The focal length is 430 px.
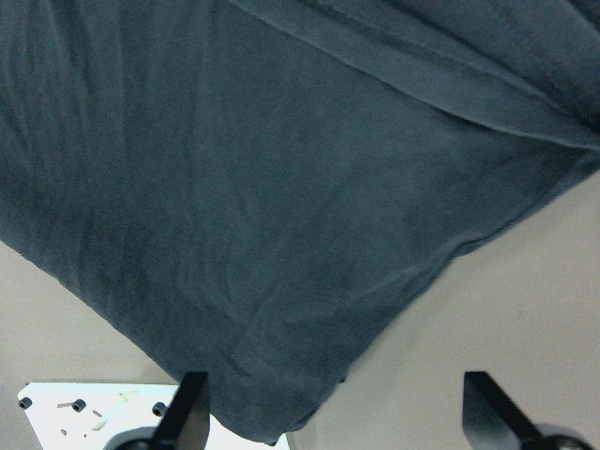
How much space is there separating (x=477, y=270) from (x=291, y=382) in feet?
0.43

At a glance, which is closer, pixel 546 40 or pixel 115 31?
pixel 546 40

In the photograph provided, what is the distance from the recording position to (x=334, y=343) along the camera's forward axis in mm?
255

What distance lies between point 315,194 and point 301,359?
0.10m

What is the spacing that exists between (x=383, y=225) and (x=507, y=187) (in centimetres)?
6.2

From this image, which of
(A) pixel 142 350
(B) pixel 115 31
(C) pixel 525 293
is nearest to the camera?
(C) pixel 525 293

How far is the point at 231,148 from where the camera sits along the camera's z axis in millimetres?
250

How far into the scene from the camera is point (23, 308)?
0.33 m

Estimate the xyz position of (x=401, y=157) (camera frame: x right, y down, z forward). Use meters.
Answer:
(0.050, -0.033, 0.217)

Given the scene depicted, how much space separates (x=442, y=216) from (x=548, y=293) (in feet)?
0.21

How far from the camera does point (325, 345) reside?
0.841 feet

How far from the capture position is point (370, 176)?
8.86 inches

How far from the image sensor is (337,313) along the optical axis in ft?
0.81

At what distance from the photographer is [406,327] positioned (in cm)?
24.1

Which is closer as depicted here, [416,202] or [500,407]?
[500,407]

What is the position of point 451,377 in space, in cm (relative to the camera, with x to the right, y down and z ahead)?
(8.4, 8.6, 24.3)

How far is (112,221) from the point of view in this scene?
29.4 centimetres

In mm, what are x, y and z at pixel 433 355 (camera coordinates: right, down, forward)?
(74, 74, 242)

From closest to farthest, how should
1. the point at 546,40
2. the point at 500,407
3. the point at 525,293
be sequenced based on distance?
the point at 500,407 < the point at 546,40 < the point at 525,293

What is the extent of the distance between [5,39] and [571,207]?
1.151 ft

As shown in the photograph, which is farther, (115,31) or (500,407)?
(115,31)

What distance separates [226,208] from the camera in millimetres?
259

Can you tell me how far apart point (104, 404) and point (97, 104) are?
219 millimetres
